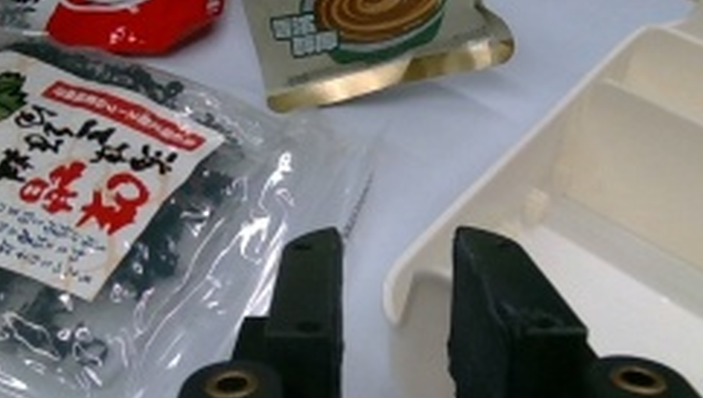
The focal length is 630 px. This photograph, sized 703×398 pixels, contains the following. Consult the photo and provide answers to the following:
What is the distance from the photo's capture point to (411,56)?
1.056ft

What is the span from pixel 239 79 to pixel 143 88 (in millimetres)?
58

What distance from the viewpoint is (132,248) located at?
23.5 cm

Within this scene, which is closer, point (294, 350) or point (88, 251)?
point (294, 350)

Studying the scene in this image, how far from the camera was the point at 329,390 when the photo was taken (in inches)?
2.90

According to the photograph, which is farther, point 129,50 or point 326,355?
point 129,50

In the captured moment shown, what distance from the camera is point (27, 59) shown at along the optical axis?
0.983ft

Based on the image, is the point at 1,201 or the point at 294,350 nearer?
the point at 294,350

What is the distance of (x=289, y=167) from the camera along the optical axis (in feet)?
0.968

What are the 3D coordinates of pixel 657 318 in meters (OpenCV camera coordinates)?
(0.118, 0.046, 0.242)

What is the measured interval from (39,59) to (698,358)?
0.314 m

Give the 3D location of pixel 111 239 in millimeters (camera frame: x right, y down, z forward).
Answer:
(-90, 16, 236)

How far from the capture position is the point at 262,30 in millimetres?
307

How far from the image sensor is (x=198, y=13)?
0.372 metres

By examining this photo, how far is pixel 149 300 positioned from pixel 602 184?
0.189 metres

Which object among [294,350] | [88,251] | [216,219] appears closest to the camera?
[294,350]

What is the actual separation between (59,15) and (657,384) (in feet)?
1.262

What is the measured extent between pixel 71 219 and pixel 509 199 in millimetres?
169

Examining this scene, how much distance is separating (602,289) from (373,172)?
0.367 feet

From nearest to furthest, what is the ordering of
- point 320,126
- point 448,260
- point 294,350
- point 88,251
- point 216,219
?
point 294,350 < point 448,260 < point 88,251 < point 216,219 < point 320,126

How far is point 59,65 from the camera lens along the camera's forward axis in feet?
0.997

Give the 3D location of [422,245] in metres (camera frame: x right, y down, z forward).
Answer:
(0.022, 0.015, 0.196)

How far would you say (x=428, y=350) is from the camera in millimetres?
167
